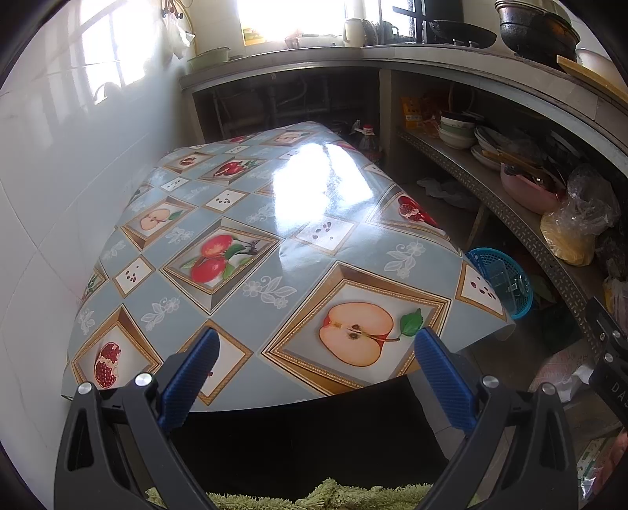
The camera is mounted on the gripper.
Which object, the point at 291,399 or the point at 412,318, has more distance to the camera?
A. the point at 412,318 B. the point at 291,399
A. the point at 412,318
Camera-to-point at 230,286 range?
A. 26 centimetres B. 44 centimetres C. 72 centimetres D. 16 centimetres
A. 26 centimetres
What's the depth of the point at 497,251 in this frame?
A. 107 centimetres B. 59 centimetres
B. 59 centimetres
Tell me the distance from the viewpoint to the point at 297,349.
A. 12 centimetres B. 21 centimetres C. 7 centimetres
B. 21 centimetres
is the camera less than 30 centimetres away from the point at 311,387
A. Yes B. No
A. Yes
